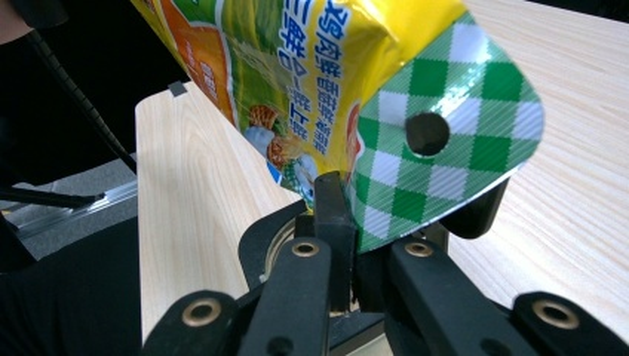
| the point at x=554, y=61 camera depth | 361 mm |
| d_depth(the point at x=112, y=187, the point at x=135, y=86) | 225 mm |
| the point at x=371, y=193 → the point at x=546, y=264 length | 194 mm |
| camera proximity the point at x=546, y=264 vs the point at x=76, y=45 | the point at x=546, y=264 |
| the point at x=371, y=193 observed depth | 75 mm |
